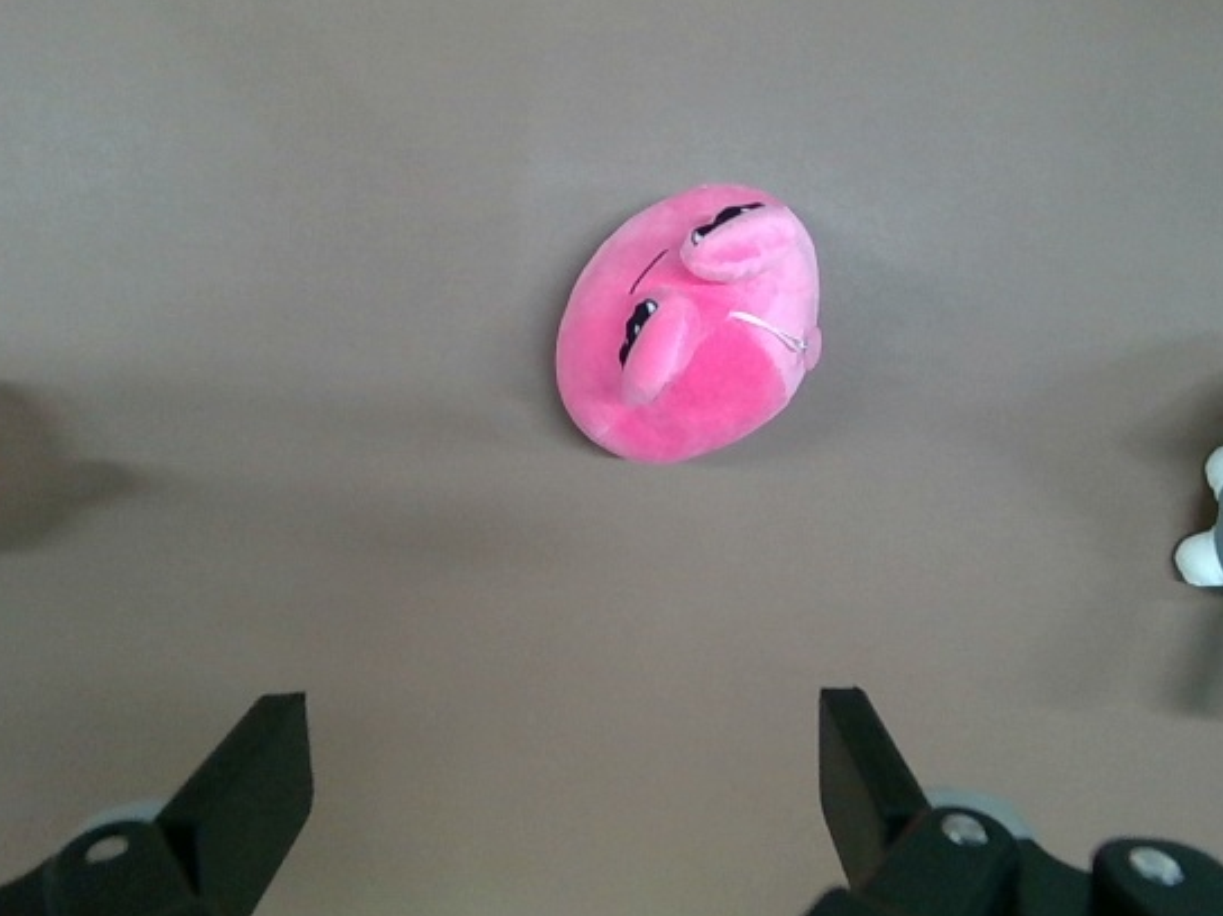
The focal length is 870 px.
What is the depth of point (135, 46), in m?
0.583
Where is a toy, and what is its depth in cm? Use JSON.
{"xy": [690, 337], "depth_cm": 46.1}
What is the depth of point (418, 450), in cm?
62.5
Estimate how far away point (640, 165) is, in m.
0.610
